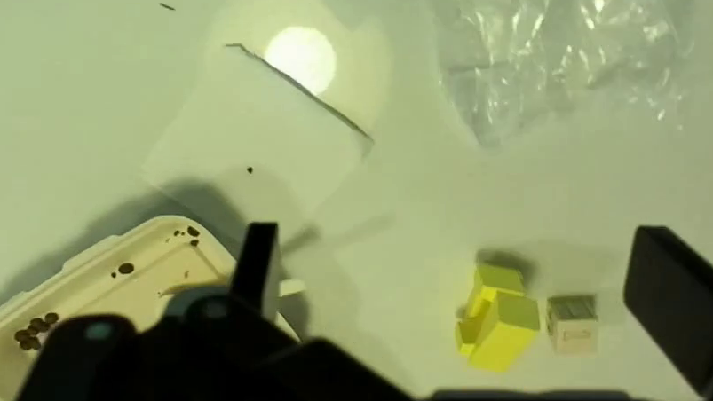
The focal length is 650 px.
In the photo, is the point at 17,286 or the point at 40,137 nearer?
the point at 40,137

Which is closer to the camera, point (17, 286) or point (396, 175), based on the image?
point (396, 175)

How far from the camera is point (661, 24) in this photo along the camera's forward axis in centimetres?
41.3

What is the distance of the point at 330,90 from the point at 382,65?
0.038 metres

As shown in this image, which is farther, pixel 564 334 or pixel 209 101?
pixel 564 334

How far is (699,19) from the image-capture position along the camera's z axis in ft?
1.357

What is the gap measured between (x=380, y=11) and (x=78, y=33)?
20.0 centimetres

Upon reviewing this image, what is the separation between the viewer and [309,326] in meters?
0.519

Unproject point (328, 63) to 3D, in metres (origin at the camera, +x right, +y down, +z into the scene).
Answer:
(-0.018, -0.091, 0.429)

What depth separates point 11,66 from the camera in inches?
17.01

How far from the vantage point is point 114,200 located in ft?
1.553

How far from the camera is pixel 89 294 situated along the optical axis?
19.86 inches

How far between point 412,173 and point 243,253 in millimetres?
330

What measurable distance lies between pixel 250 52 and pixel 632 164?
0.272 metres

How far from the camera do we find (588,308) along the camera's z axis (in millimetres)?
494

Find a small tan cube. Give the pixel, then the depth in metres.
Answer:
(574, 326), 0.480 metres

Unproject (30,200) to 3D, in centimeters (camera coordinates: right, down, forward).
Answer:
(-24.2, 0.0, 47.4)

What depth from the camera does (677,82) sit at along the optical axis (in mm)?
430
